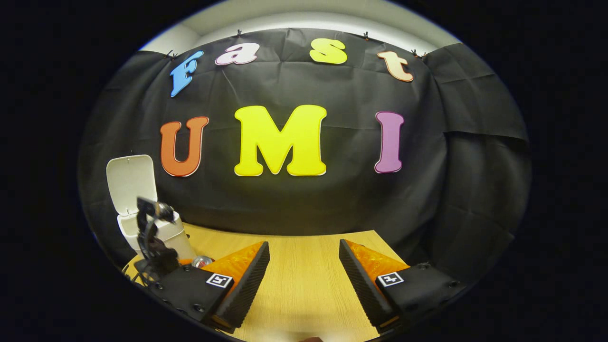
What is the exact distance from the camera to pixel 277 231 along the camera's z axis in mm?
719

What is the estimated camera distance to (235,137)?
59.4 centimetres

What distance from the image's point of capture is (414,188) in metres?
0.71

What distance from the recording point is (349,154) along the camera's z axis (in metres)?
0.65

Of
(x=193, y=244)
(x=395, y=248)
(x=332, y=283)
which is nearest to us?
(x=332, y=283)

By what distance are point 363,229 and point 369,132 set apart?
586 mm

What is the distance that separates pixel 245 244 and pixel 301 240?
11.31 inches

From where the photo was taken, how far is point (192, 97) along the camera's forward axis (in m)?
0.53

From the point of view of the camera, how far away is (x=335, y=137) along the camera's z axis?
0.63 m

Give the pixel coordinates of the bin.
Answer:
(168,232)

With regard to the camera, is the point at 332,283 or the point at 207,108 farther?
the point at 207,108

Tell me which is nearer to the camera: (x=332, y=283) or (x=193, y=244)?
(x=332, y=283)

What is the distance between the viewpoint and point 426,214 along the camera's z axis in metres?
0.77

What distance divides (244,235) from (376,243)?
704 mm

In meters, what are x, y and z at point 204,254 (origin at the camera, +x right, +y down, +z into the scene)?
(-0.457, 0.405, 0.481)

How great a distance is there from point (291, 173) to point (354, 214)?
402 millimetres

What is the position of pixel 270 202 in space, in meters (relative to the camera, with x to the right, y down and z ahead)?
(-0.159, 0.136, 0.662)

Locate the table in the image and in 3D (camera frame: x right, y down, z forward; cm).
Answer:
(304,256), at (-0.5, 40.6, 57.9)

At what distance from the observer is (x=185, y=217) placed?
65.2cm
